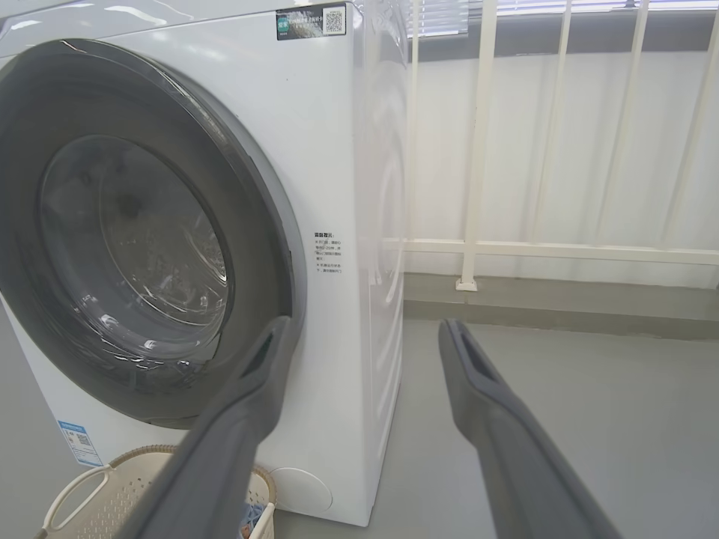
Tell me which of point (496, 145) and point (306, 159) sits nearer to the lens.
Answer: Point (306, 159)
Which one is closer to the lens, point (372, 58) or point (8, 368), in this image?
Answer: Point (372, 58)
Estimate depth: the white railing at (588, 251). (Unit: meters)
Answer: 1.191 metres
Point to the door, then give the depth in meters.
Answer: (11, 224), 0.482 metres
